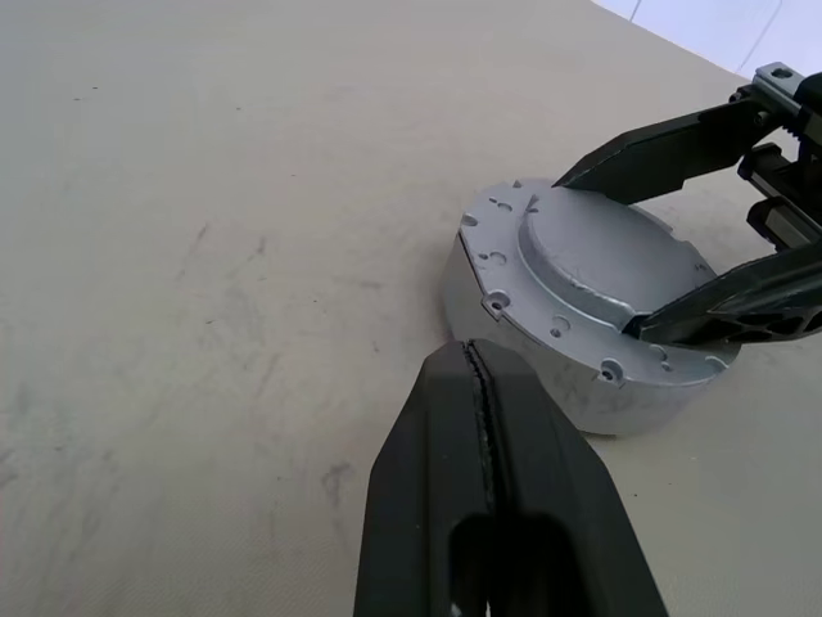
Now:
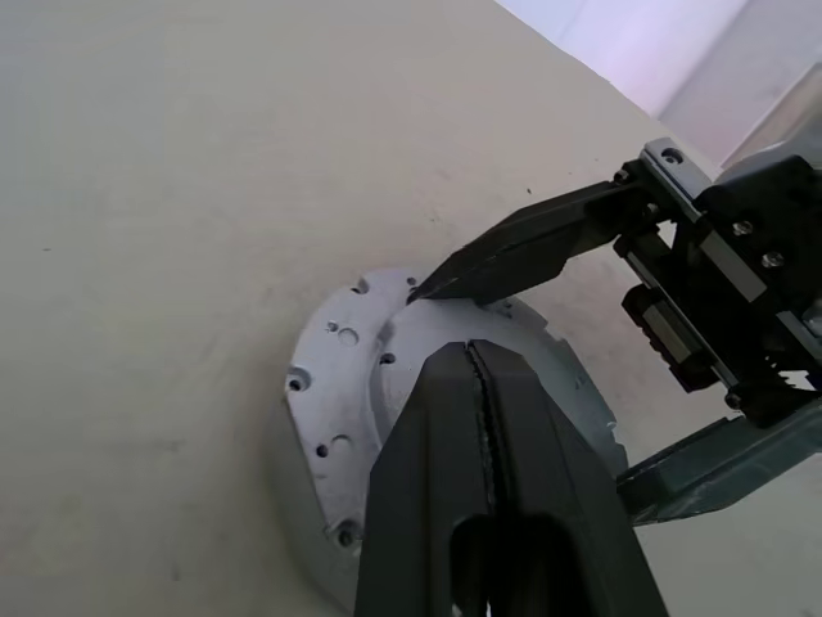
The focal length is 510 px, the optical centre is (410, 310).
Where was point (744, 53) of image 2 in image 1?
out of view
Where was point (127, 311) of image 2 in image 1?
[354, 211]
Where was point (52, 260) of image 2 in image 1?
[309, 178]
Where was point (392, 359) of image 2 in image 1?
[545, 222]
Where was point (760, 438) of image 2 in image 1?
out of view
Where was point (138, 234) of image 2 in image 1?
[362, 170]
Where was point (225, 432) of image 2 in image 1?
[416, 286]
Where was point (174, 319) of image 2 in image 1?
[384, 219]
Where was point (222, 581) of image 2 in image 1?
[410, 365]
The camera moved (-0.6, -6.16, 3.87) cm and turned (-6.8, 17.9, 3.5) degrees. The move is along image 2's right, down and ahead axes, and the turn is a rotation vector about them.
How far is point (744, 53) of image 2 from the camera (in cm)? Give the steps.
Match in image 1: out of view, so can't triangulate
Depth by eye ≈ 84.9 cm
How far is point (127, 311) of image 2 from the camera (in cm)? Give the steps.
Match in image 1: (354, 211)
Lens distortion: small
Corrected for the turn = (354, 211) rotated by (6.8, -17.9, -3.5) degrees = (167, 143)
Shift in y = 143 - 311 = -168 px
Pixels from centre = 143 - 310 = -167 px
Depth = (focal length · move down - pixels from centre · move ahead) / shift = (510 · (-6.16) - (-167) · 3.87) / (-168) = (-3141.6 - (-646.29)) / (-168) = -2495.31 / (-168) = 14.9 cm
